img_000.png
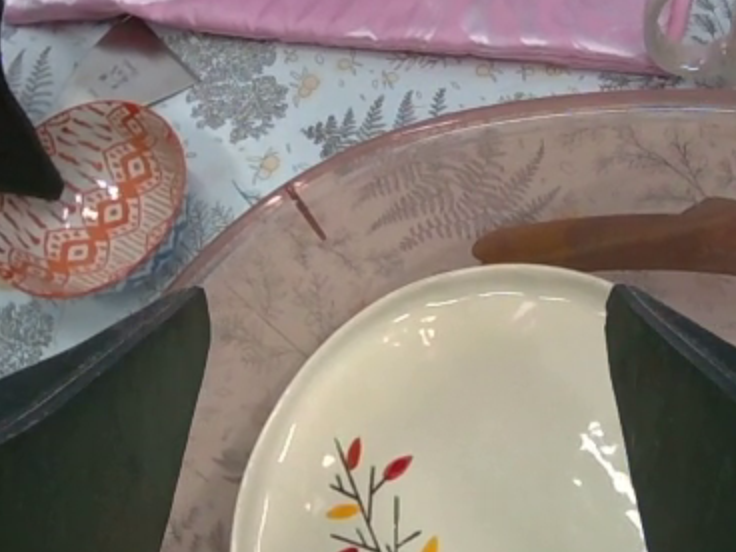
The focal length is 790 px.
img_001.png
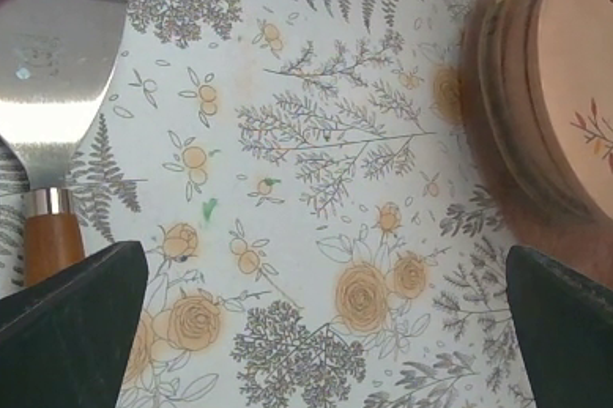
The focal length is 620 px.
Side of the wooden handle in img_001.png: left.
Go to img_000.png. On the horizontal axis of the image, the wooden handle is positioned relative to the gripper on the right.
